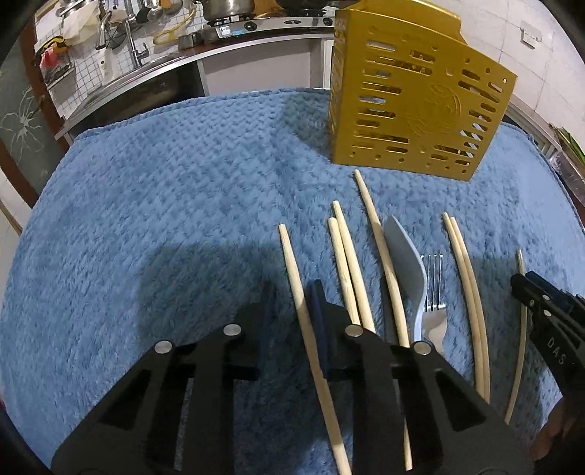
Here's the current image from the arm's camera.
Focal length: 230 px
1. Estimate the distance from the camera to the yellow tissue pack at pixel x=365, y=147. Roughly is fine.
can't see any yellow tissue pack
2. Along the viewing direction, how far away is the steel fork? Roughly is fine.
about 121 mm
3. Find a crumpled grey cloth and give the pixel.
not in the image
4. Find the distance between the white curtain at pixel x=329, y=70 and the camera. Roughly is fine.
not in the image
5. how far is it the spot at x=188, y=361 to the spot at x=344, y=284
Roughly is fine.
about 91 mm
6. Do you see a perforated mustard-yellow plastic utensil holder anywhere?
yes
